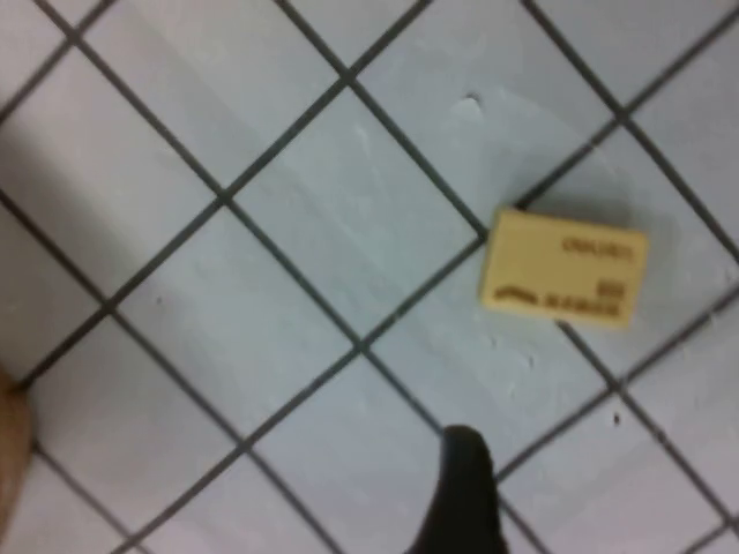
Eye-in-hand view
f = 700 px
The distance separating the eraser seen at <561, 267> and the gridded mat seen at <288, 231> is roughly 6.9 cm.
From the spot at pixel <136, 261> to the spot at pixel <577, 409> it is 12.1 cm.
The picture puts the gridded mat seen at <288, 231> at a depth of 17.8 cm.
